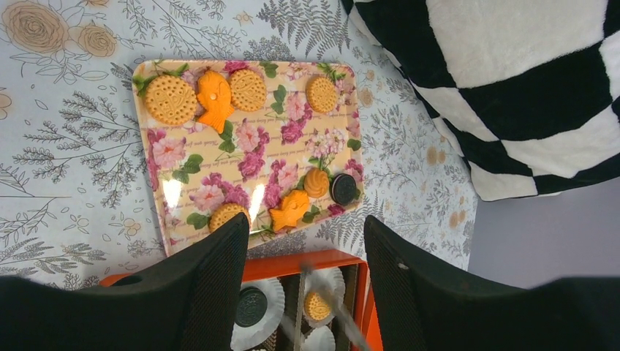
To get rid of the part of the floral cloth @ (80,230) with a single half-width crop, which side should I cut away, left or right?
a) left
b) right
a)

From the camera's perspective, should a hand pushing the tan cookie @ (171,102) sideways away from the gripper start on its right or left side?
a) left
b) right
b)

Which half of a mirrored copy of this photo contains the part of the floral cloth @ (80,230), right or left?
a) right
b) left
a)

